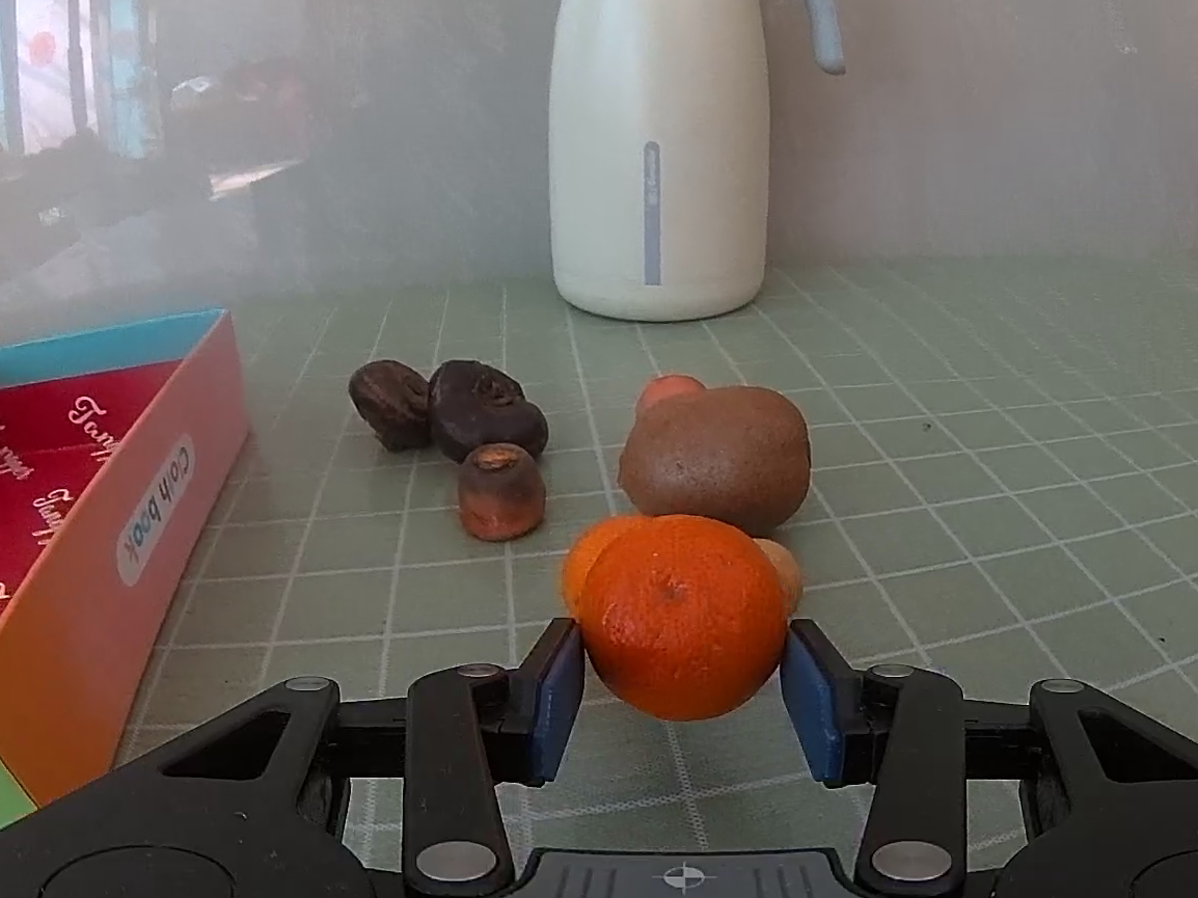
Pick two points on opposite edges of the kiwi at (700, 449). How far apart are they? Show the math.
True span ≈ 5.9 cm
Edge pixels: (627, 435), (811, 472)
Apparent span = √((811 - 627)² + (472 - 435)²) = 188 px
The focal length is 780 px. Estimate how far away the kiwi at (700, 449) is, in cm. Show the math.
Depth = focal length × true span / apparent span = 780 × 5.9 / 188 = 24.5 cm
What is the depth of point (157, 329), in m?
0.29
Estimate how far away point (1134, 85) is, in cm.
53.9
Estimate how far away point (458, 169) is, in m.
0.49
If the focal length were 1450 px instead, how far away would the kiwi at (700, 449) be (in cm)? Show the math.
Depth = focal length × true span / apparent span = 1450 × 5.9 / 188 = 45.5 cm
